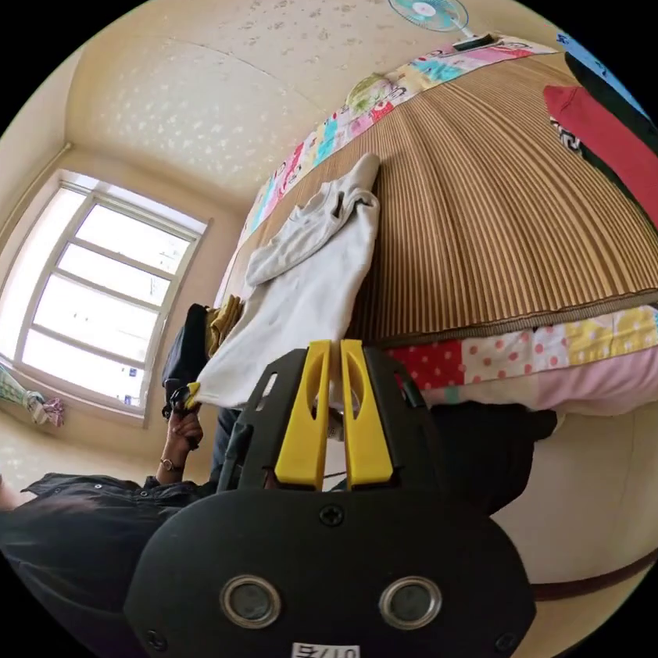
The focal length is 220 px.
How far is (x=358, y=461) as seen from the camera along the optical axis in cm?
5.9

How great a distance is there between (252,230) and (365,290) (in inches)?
44.54

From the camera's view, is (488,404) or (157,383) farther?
(157,383)

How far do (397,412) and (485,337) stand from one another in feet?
0.601

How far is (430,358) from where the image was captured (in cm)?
23.3

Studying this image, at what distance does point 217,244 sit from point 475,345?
2134 mm

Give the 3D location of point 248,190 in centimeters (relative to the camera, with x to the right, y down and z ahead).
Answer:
(-70.5, -124.4, 167.5)

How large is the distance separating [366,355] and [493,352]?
0.169 metres

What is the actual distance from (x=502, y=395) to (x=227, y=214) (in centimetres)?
236.3

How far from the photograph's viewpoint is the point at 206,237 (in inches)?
68.72

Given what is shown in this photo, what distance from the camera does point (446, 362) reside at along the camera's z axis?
8.57 inches

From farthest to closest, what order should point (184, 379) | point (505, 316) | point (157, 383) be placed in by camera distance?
point (157, 383) > point (184, 379) > point (505, 316)

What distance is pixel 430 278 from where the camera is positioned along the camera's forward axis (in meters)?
0.262

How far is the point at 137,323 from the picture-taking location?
1.479 meters

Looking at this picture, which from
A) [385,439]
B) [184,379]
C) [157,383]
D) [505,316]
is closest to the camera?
[385,439]

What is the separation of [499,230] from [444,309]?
0.424ft

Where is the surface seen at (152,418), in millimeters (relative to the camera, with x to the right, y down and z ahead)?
(-1482, 716, 1381)

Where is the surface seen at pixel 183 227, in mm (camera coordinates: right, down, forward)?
(-1372, -992, 1700)

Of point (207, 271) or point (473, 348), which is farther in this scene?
point (207, 271)

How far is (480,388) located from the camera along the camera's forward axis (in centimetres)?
19.3

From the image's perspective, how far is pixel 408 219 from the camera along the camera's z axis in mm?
322

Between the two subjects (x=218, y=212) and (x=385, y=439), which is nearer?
(x=385, y=439)

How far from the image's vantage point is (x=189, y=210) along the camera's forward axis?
1639 mm
